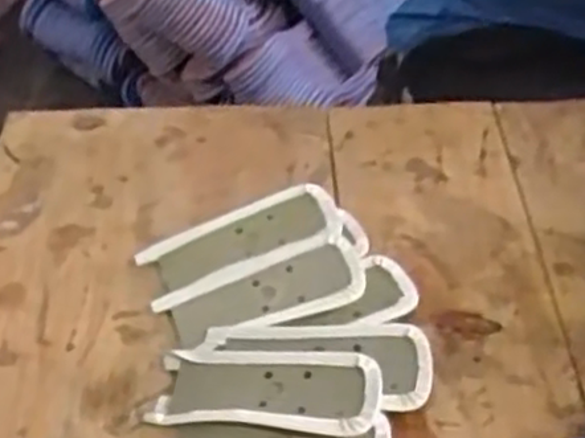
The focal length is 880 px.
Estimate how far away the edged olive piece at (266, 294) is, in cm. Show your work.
Edge pixels: (170, 319), (363, 266)
Physical span ≈ 11.2 cm
Span in the image = √((363 − 170)² + (319 − 266)²) = 200 px
Depth = focal length × physical span / span in the image = 880 × 11.2 / 200 = 49.3 cm
